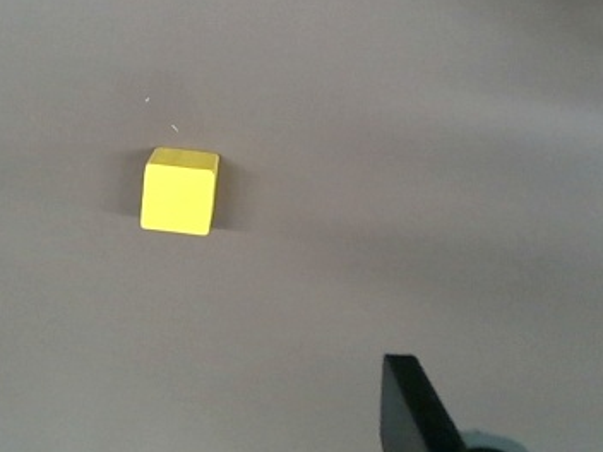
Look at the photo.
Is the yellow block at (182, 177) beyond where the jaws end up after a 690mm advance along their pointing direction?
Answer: no
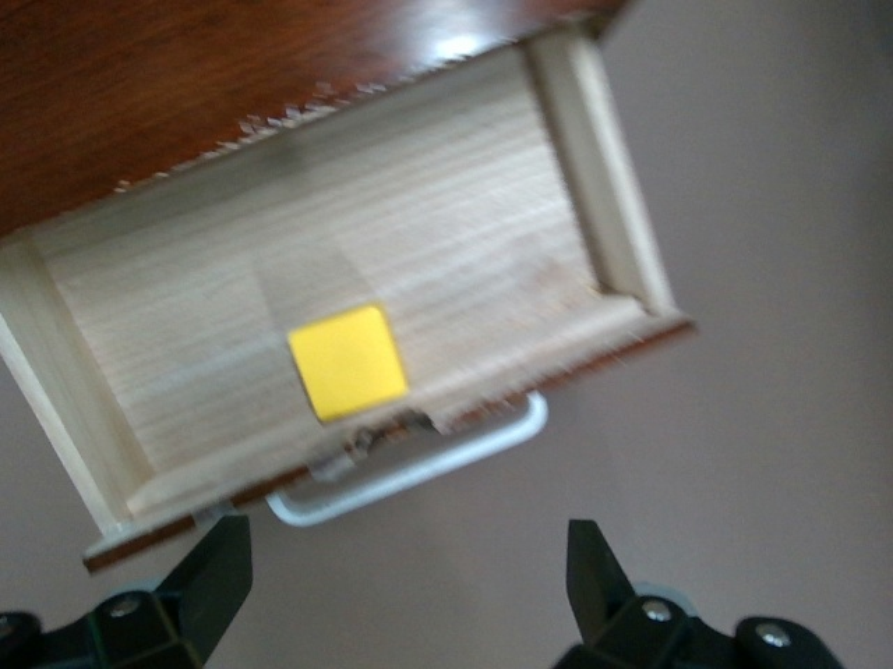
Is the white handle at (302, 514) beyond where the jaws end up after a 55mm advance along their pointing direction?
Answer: yes
